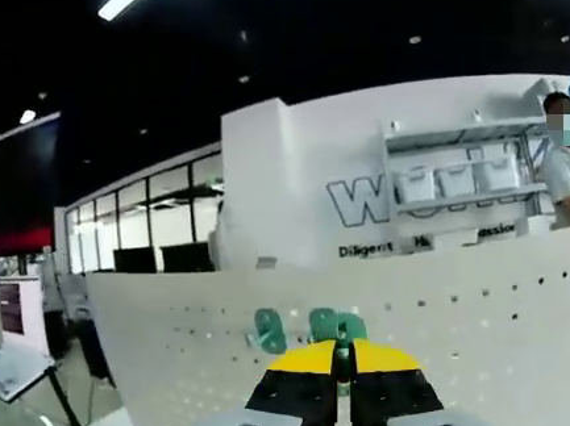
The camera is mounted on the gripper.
Measured in 3D, the distance from the point at (392, 211) to the point at (446, 91) is 151 centimetres.
Measured in 3D, the distance from the point at (219, 359) to the point at (475, 209) is 262 centimetres.
Measured in 3D, the distance from the point at (366, 316) to the point at (333, 150) is 268 centimetres.
